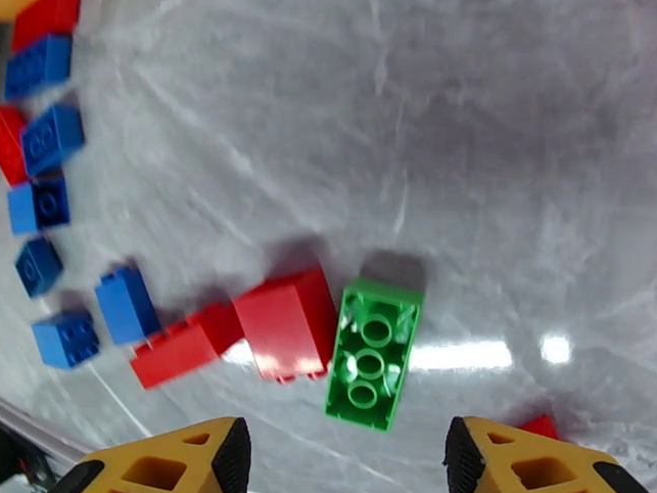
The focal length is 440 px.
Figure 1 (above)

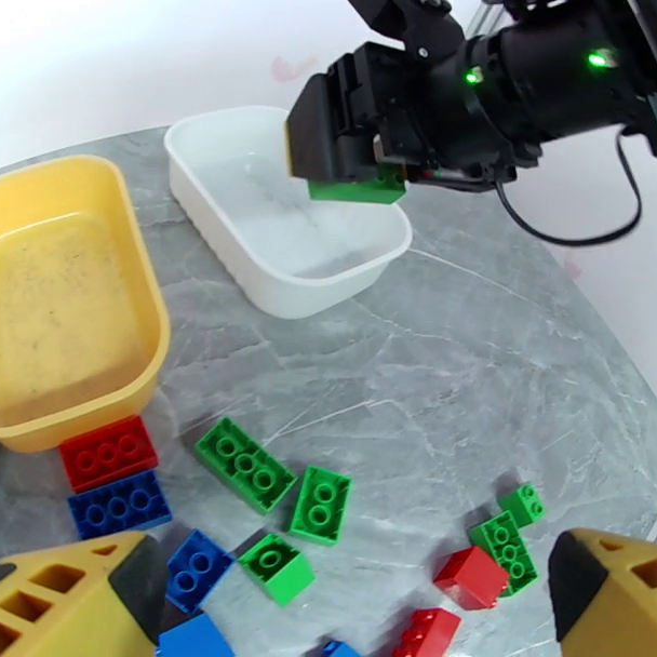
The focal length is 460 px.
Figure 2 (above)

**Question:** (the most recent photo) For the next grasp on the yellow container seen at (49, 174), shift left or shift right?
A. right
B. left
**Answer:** B. left

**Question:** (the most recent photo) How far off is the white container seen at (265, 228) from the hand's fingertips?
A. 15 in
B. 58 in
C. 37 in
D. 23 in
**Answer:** A. 15 in

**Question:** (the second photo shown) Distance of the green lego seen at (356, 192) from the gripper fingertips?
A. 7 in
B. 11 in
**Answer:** A. 7 in

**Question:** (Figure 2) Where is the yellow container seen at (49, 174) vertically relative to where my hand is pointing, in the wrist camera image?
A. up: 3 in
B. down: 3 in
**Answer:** A. up: 3 in

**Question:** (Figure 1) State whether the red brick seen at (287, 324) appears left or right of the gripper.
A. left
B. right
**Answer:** A. left

